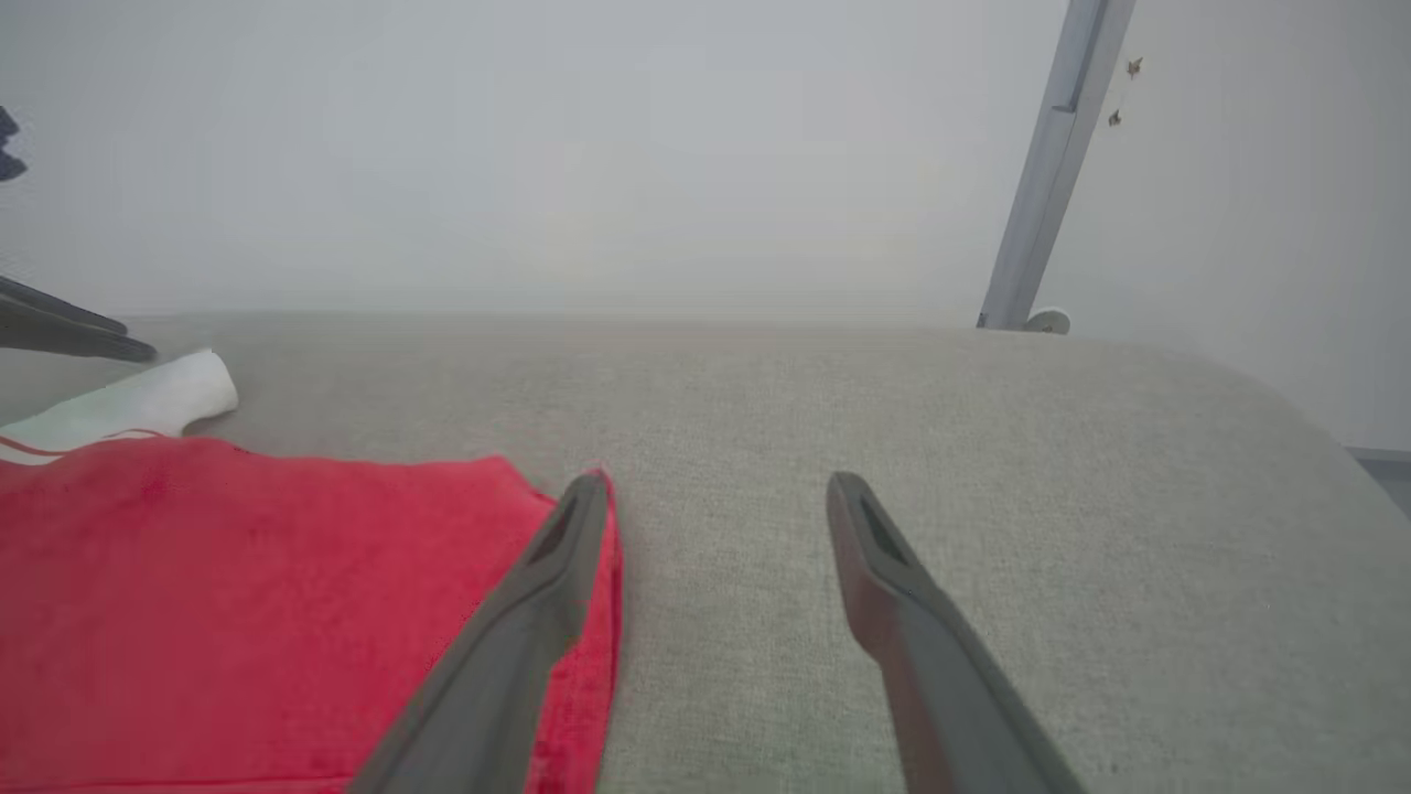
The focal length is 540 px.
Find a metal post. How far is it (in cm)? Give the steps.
Location: (1047, 167)
Edge pixels: (1027, 154), (1079, 171)
Size in the image = sqrt((1079 - 1027)**2 + (171 - 154)**2) = 55 px
Real size ~ 5.0 cm
Depth = focal length * real size / size in the image = 540 * 5.0 / 55 = 49.1 cm
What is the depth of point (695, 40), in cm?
42.4
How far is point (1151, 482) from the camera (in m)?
0.253
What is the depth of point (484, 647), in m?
0.069
